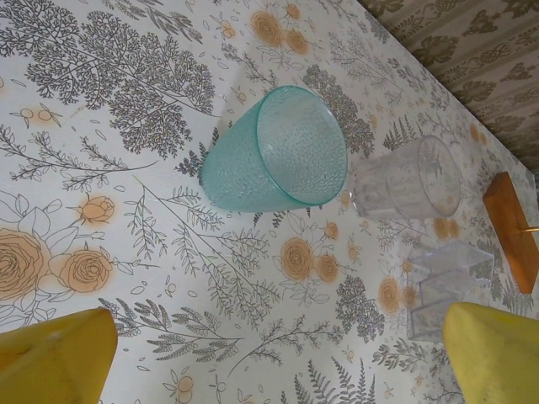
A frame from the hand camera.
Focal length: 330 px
Sideways adjustment for the teal cup near (279, 152)?
3 millimetres right
How far past the fingertips, in the pointing direction, is the teal cup near (279, 152)?
a) 328 millimetres
b) 190 millimetres
b)
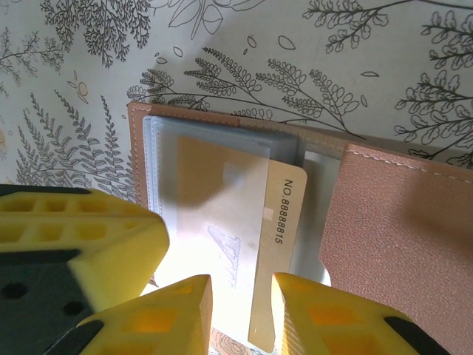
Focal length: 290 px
Sideways adjustment for the open card holder near (399, 237)?
a) 47 millimetres right
b) 47 millimetres left
a)
How far past the fingertips, in the pointing direction, is the orange-tan card near (279, 222)?
14 millimetres
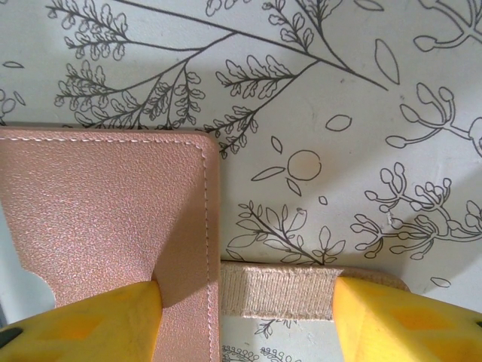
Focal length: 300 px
Sideways adjustment for the beige elastic strap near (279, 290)?
10 millimetres right
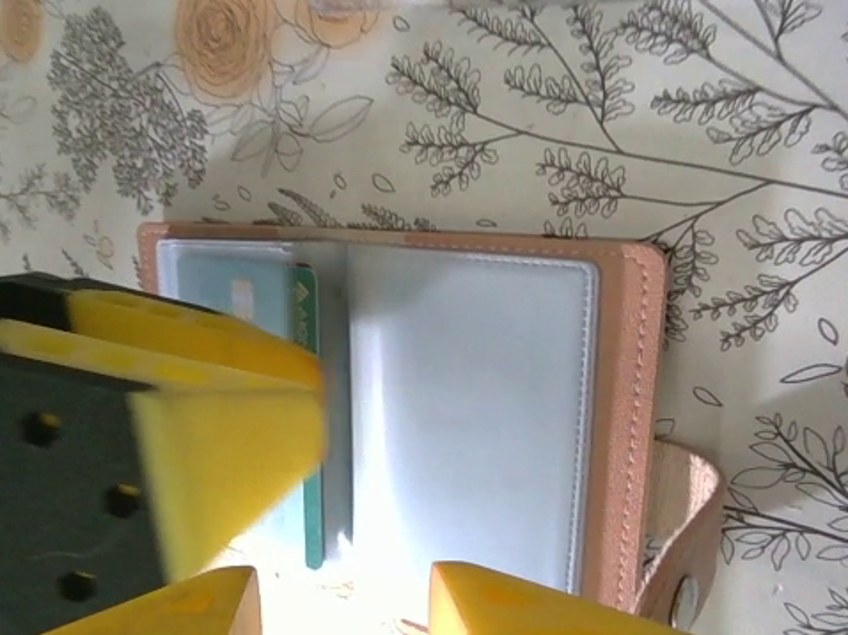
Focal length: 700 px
Sideways adjustment for the teal card near (235, 284)?
a) 29 millimetres left
b) 29 millimetres right
a)
